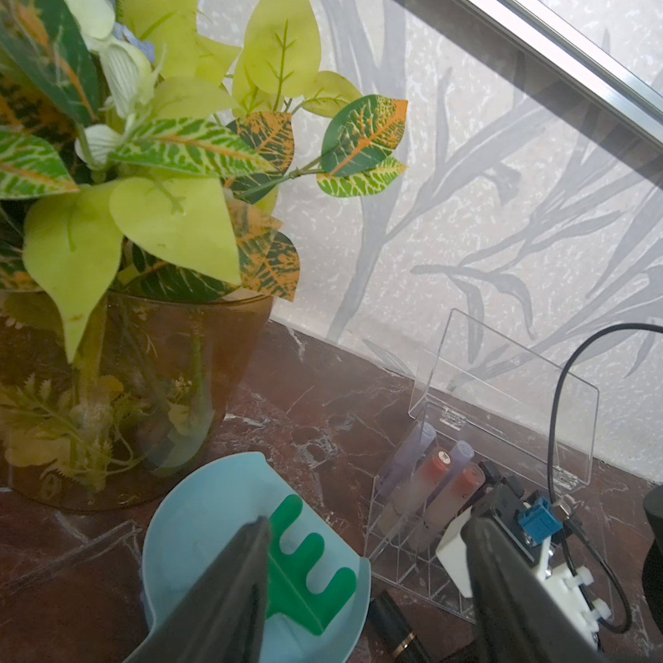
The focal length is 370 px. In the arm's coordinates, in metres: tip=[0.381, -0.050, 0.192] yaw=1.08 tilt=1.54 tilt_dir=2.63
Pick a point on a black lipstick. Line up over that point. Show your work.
Black lipstick: at (393, 626)
Spot straight below the gripper: below the picture
Offset right in the picture ≈ 0.104 m
Offset up in the picture ≈ 0.071 m
Picture right, in the arm's axes = (cos(yaw), sin(yaw)) = (cos(1.08), sin(1.08)) = (0.471, 0.882)
Picture up, in the arm's axes = (-sin(yaw), cos(yaw)) = (-0.882, 0.471)
Move = offset right · picture right + offset up · picture up = 0.104 · (0.471, 0.882) + 0.071 · (-0.882, 0.471) = (-0.014, 0.125) m
Target = tip + move = (0.381, -0.050) + (-0.014, 0.125) = (0.367, 0.075) m
Length of the move = √((-0.014)² + 0.125²) = 0.126 m
Lined up to begin with (within 0.02 m)? 0.126 ≥ 0.02, so no
